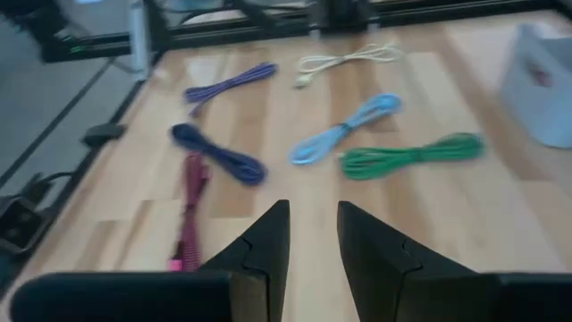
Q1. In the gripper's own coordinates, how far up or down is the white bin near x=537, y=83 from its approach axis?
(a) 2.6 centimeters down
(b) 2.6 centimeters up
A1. b

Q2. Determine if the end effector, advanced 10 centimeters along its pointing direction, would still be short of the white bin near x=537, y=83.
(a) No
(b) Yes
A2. b

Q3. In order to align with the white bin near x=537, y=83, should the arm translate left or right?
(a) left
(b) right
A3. b

